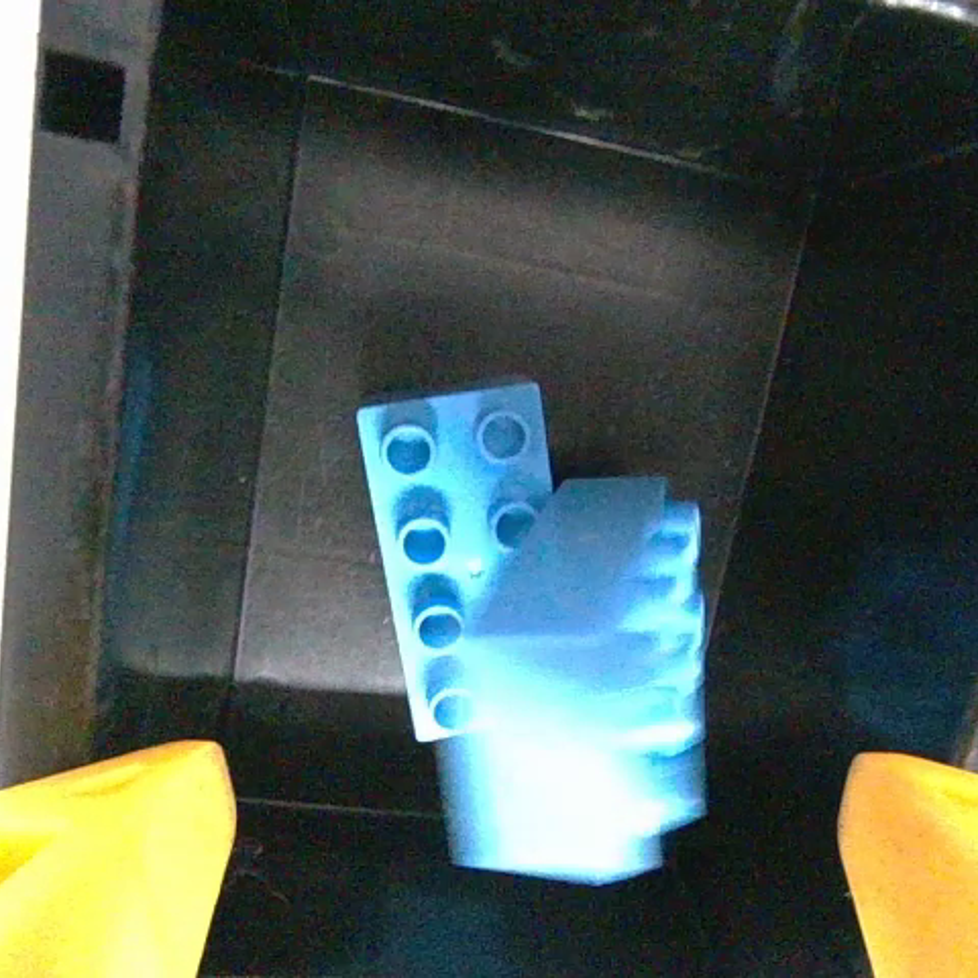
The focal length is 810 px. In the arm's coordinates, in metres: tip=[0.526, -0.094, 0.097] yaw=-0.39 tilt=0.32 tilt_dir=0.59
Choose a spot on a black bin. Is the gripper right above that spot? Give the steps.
Black bin: pixel (913, 408)
Going straight down, the gripper lands at: (517, 724)
Offset right in the picture ≈ 0.061 m
Offset up in the picture ≈ 0.042 m
Picture right, in the arm's axes = (cos(yaw), sin(yaw)) = (cos(-0.39), sin(-0.39)) = (0.925, -0.380)
Picture up, in the arm's axes = (-sin(yaw), cos(yaw)) = (0.380, 0.925)
Move = offset right × picture right + offset up × picture up = 0.061 × (0.925, -0.380) + 0.042 × (0.380, 0.925) = (0.072, 0.016) m
Target = tip + move = (0.526, -0.094) + (0.072, 0.016) = (0.598, -0.078) m
Length of the move = √(0.072² + 0.016²) = 0.074 m
Lined up (within 0.02 m)? 0.074 ≥ 0.02, so no
